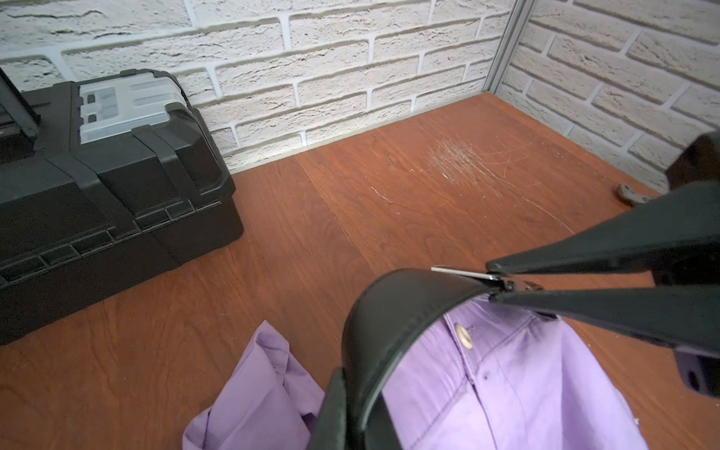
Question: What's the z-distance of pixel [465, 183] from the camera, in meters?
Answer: 0.503 meters

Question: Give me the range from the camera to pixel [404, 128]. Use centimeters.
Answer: 60.9 centimeters

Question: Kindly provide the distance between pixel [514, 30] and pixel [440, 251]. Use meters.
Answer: 0.639 meters

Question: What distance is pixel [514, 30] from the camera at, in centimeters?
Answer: 65.5 centimeters

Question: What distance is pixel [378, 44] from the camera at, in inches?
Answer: 20.6 inches

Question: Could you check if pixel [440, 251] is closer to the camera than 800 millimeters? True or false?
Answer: true

